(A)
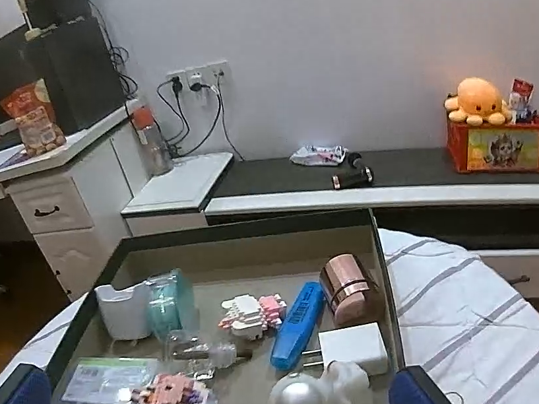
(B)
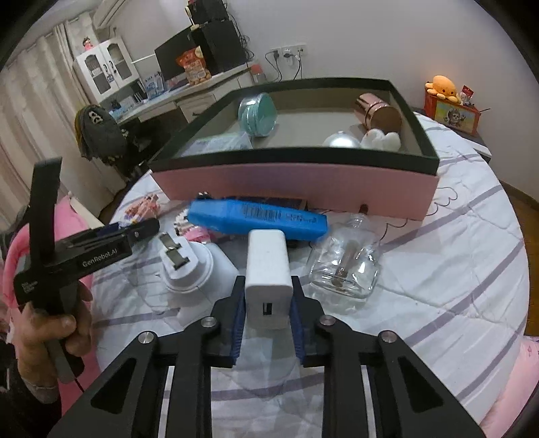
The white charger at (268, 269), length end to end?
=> roughly 6.0 centimetres
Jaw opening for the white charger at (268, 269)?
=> roughly 2.2 centimetres
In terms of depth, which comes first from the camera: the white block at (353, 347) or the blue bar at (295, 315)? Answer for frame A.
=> the white block
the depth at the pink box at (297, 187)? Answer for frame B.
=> roughly 16.0 centimetres
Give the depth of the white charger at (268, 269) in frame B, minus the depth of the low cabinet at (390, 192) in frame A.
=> -96.8 centimetres
